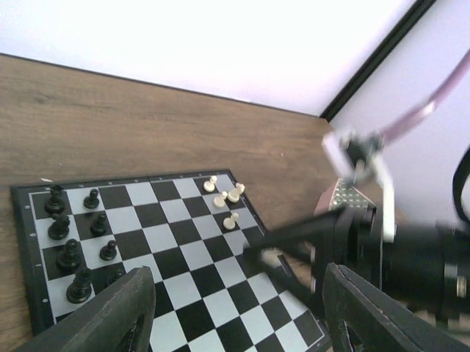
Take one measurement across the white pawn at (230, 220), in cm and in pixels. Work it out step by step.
Real size ≈ 2.5 cm
Edge pixels: (227, 229), (233, 212)
Apparent size = √((233 − 227)² + (229 − 212)²) = 18 px
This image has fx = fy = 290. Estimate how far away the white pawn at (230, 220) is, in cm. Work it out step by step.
Depth = focal length × real size ÷ apparent size = 290 × 2.5 ÷ 18 = 40.3 cm
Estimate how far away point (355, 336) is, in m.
0.078
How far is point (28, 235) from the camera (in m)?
0.260
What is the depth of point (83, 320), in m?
0.061
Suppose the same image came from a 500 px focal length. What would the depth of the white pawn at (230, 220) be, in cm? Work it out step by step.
Depth = focal length × real size ÷ apparent size = 500 × 2.5 ÷ 18 = 69.4 cm
